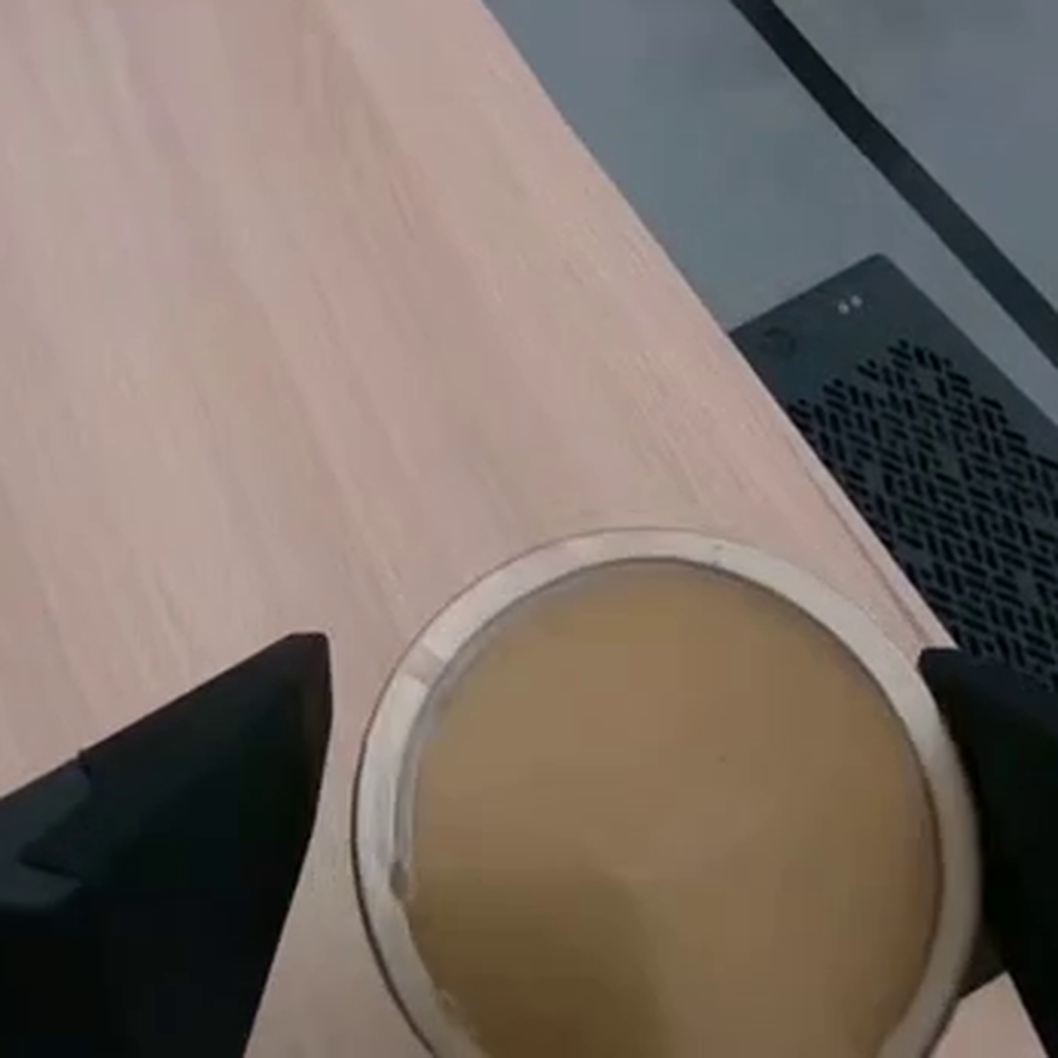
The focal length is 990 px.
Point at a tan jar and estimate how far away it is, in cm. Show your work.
Position in the image: (669, 800)
Endpoints: (355, 792), (968, 792)
Apparent size = 968 - 355 = 613 px
Real size ≈ 5.7 cm
Distance from the camera = focal length × real size / apparent size = 990 × 5.7 / 613 = 9.2 cm
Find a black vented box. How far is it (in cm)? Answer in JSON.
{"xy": [989, 419], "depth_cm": 64.6}
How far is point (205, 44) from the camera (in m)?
0.29
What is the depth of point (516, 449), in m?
0.23
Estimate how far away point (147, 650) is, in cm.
20.7
